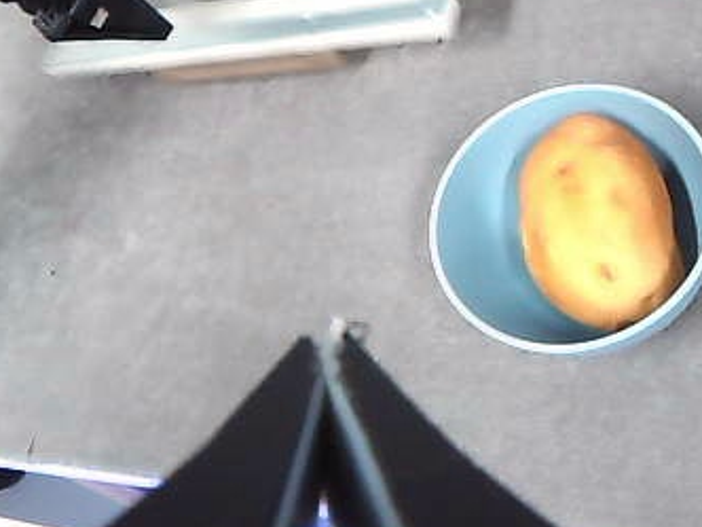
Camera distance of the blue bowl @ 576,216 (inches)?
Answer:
Approximately 15.3 inches.
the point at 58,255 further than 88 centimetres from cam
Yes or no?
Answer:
no
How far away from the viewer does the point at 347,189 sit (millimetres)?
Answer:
Around 521 millimetres.
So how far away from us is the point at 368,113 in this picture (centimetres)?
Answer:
About 53.3 centimetres from the camera.
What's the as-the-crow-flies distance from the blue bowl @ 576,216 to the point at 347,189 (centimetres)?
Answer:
That's roughly 16.3 centimetres.
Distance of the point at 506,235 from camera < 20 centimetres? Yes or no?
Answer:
no
